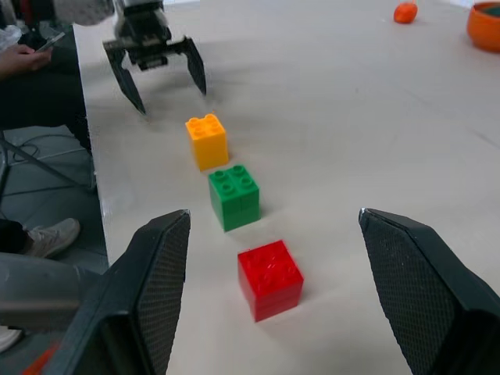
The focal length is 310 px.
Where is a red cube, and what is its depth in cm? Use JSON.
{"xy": [269, 279], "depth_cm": 17.4}
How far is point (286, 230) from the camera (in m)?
0.242
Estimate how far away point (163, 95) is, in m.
0.394
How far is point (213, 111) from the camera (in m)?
0.365
